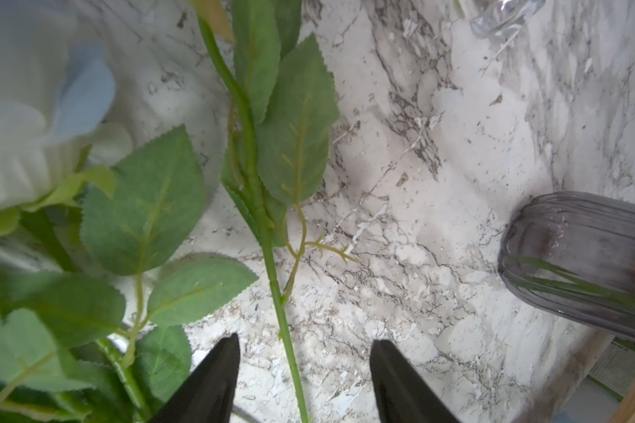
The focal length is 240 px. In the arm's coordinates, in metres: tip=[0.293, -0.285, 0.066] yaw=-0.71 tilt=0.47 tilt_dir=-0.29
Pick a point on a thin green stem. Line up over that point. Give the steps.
Thin green stem: at (252, 179)
Going straight down, the gripper lands at: (268, 285)
Error right in the picture ≈ -0.009 m
Error up in the picture ≈ 0.060 m
Picture right, in the arm's axes = (cos(yaw), sin(yaw)) = (cos(-0.71), sin(-0.71)) = (0.758, -0.652)
Picture up, in the arm's axes = (-sin(yaw), cos(yaw)) = (0.652, 0.758)
Move = error right × picture right + error up × picture up = -0.009 × (0.758, -0.652) + 0.060 × (0.652, 0.758) = (0.032, 0.051) m
Target = tip + move = (0.293, -0.285) + (0.032, 0.051) = (0.325, -0.234) m
Length of the move = √(0.032² + 0.051²) = 0.060 m
Lined up already (within 0.02 m)? 0.060 ≥ 0.02, so no
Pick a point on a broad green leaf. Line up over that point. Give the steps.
Broad green leaf: at (137, 225)
Going straight down, the gripper lands at: (268, 285)
Error right in the picture ≈ -0.055 m
Error up in the picture ≈ 0.047 m
Picture right, in the arm's axes = (cos(yaw), sin(yaw)) = (cos(-0.71), sin(-0.71)) = (0.758, -0.652)
Picture up, in the arm's axes = (-sin(yaw), cos(yaw)) = (0.652, 0.758)
Move = error right × picture right + error up × picture up = -0.055 × (0.758, -0.652) + 0.047 × (0.652, 0.758) = (-0.011, 0.071) m
Target = tip + move = (0.293, -0.285) + (-0.011, 0.071) = (0.282, -0.214) m
Length of the move = √((-0.011)² + 0.071²) = 0.072 m
Lined up already (within 0.02 m)? 0.072 ≥ 0.02, so no
